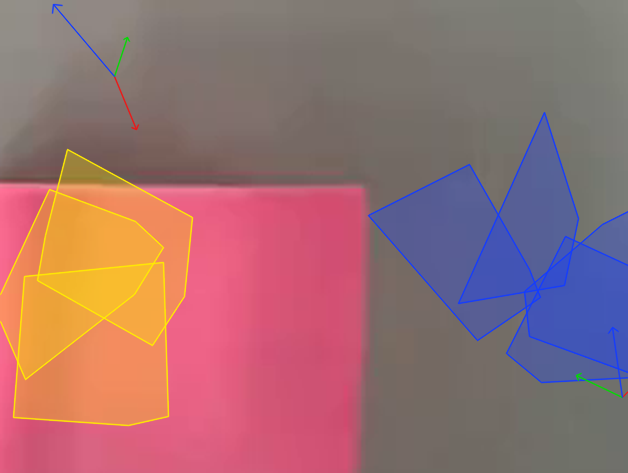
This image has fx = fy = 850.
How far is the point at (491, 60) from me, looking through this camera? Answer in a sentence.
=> The scene depth at the point at (491, 60) is 19.0cm.
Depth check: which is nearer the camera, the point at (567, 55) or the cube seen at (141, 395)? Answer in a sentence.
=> Of the point at (567, 55) and the cube seen at (141, 395), nearest the camera position is the cube seen at (141, 395).
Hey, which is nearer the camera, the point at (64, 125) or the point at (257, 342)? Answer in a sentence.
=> Between the point at (64, 125) and the point at (257, 342), the one that comes first in depth is the point at (257, 342).
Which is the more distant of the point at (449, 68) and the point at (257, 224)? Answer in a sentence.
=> Between the point at (449, 68) and the point at (257, 224), the greater distance from the camera belongs to the point at (449, 68).
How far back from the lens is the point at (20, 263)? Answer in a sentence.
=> The point at (20, 263) sits 10.3cm from the camera.
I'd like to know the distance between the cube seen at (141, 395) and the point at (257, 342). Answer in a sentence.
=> The direct distance between the cube seen at (141, 395) and the point at (257, 342) works out to 1.7cm.
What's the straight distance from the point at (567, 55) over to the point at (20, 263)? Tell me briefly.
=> Straight-line distance, the point at (567, 55) to the point at (20, 263): 13.6cm.
